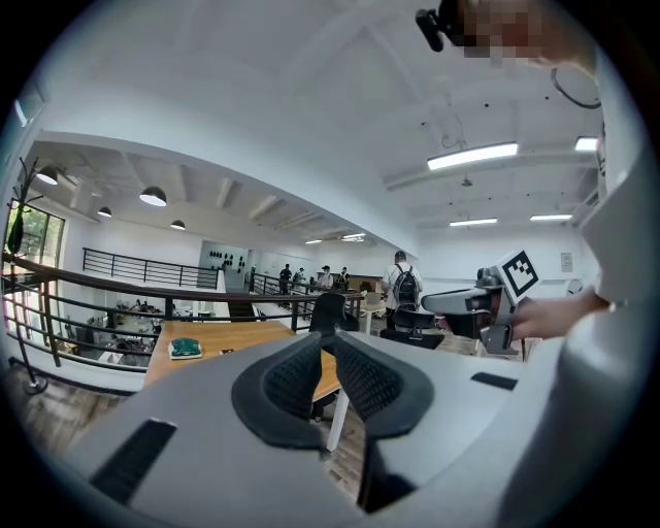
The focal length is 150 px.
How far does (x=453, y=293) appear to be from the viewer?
204mm

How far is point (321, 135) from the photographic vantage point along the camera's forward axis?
2109 mm

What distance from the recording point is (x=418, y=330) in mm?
1108

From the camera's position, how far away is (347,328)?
3.395 feet

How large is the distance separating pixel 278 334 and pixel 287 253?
20.513 feet

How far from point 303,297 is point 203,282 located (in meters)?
5.95

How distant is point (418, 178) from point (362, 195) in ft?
5.13

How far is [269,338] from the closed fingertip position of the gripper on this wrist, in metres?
1.19

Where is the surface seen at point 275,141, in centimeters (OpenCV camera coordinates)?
(-64.2, -145.5, 156.2)

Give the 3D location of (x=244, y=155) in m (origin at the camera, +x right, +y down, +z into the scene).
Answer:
(-0.871, -1.105, 1.316)

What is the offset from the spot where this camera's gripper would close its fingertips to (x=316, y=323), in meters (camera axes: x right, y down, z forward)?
(-0.118, 0.492, 1.187)

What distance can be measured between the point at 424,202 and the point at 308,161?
3.94 metres

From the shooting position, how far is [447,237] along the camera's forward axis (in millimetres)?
4849

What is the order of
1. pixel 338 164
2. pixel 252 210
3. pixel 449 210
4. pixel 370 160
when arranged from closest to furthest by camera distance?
pixel 338 164 < pixel 370 160 < pixel 449 210 < pixel 252 210

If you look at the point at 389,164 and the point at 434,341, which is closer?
the point at 434,341

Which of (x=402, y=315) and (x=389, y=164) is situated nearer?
(x=402, y=315)

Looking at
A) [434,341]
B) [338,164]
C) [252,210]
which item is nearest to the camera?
[434,341]

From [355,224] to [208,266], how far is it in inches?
260.74

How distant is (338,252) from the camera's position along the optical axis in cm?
762.1

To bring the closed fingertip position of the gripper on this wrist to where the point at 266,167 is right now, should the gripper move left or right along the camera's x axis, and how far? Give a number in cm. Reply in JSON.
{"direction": "left", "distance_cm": 69.4}

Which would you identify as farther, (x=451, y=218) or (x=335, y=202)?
(x=451, y=218)

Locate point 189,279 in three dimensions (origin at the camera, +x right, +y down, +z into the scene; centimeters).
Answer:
(-551.9, 75.3, 490.9)

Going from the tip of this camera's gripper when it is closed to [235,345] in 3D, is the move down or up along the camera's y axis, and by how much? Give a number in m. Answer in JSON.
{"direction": "down", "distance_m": 0.499}

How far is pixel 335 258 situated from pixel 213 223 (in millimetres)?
5691

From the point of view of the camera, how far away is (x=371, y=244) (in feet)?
22.35

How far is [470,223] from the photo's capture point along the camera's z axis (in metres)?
3.46

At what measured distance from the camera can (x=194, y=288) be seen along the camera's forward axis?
198.31 inches
